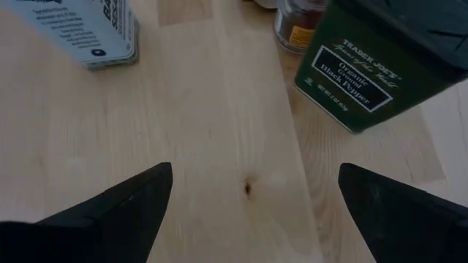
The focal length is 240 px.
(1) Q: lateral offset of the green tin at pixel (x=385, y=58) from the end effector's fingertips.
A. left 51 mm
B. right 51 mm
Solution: B
